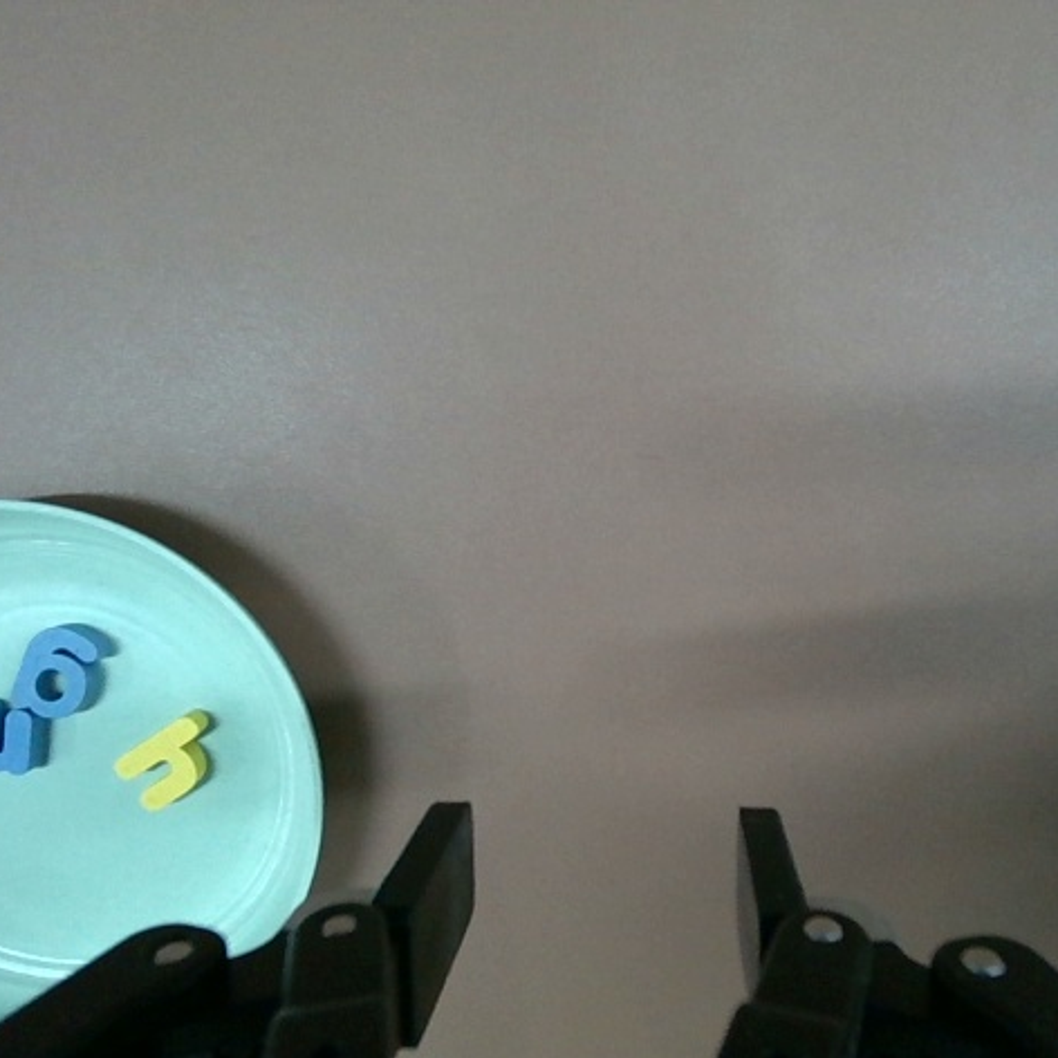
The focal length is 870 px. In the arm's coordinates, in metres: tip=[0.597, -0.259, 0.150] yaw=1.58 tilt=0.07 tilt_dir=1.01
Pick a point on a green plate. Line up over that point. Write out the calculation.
Green plate: at (272, 740)
Spot straight below the gripper: (605, 664)
Offset right in the image ≈ -0.119 m
Offset up in the image ≈ -0.022 m
Image right, in the arm's axes = (cos(yaw), sin(yaw)) = (cos(1.58), sin(1.58)) = (-0.009, 1.000)
Image up, in the arm's axes = (-sin(yaw), cos(yaw)) = (-1.000, -0.009)
Move = offset right × image right + offset up × image up = -0.119 × (-0.009, 1.000) + (-0.022) × (-1.000, -0.009) = (0.023, -0.119) m
Target = tip + move = (0.597, -0.259) + (0.023, -0.119) = (0.620, -0.378) m
Distance to move = √(0.023² + (-0.119)²) = 0.121 m
Lined up before moving (within 0.02 m)? 0.121 ≥ 0.02, so no
